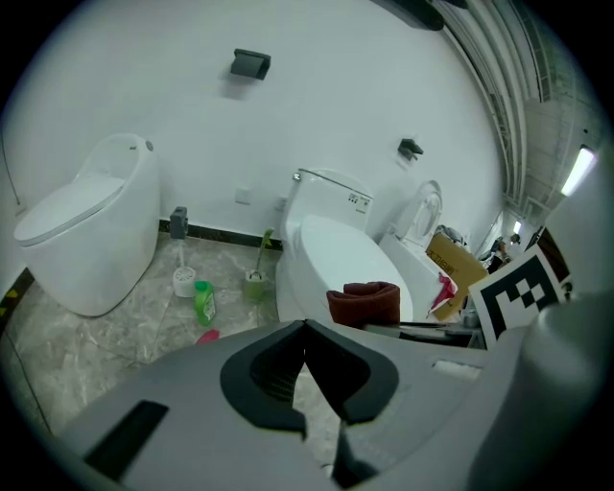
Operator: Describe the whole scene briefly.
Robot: A wide-angle view shows several white fixtures lined up against a white wall on a grey marble-patterned floor. Small items such as a bottle and a brush in a holder stand on the floor, and a dark gripper is in the foreground. On the right are a cardboard box and a black-and-white printed marker.
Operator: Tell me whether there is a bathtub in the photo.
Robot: No, there is no bathtub in view.
Operator: What's the distance from my viewpoint to the toilet @ (331,253)? In centimetres, please. Round it.
Robot: 36cm
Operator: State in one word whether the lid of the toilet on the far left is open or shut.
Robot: Shut
Operator: Identify the one closer to the camera: pixel (374,340) or the green bottle @ (202,300).
Robot: Pixel (374,340)
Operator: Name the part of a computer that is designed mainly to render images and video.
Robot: The graphics processing unit (GPU)
